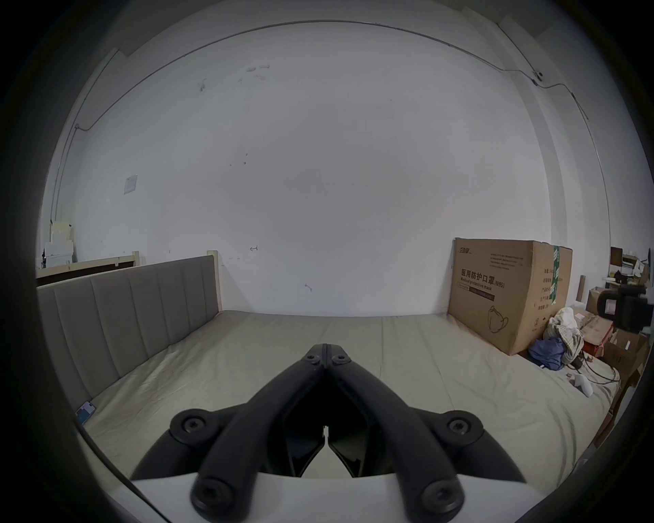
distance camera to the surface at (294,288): 112.7 cm
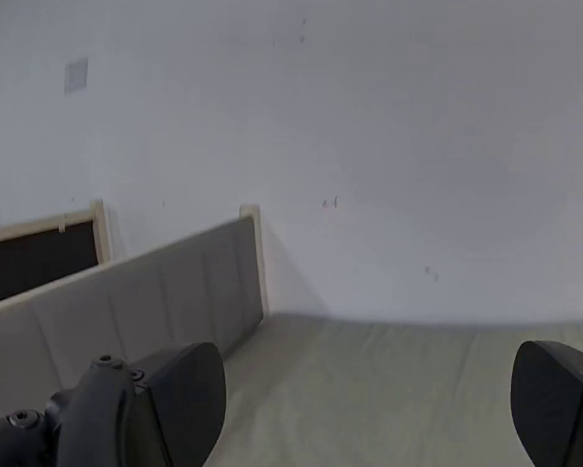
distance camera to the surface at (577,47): 70.6 cm
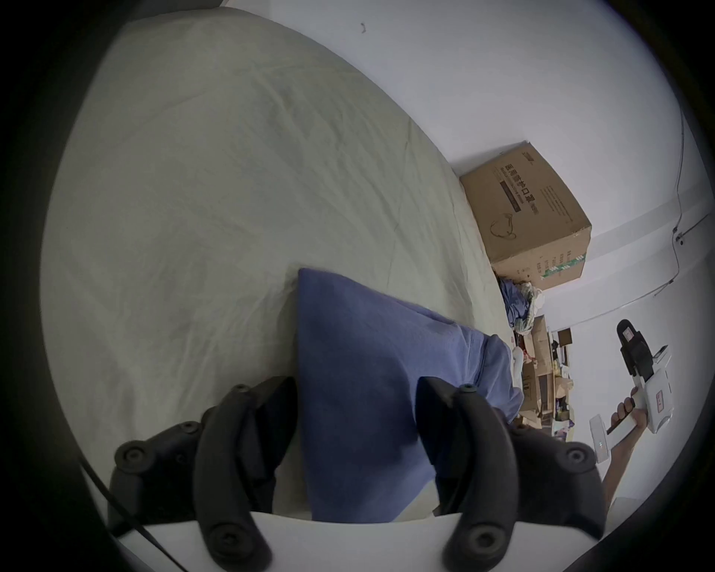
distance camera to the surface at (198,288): 8.4 cm
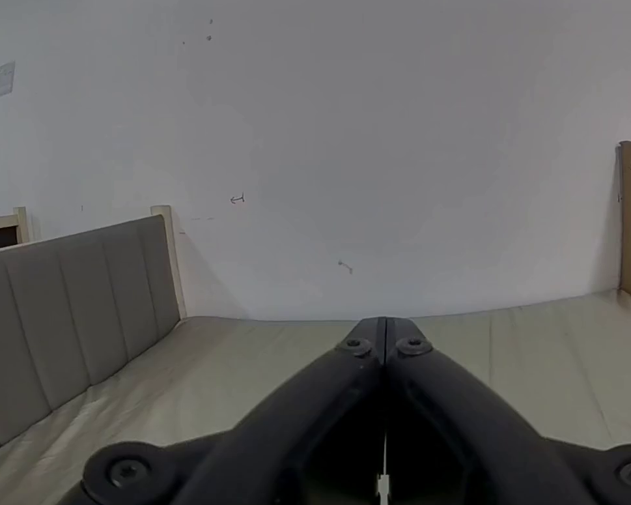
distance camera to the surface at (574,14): 79.1 cm
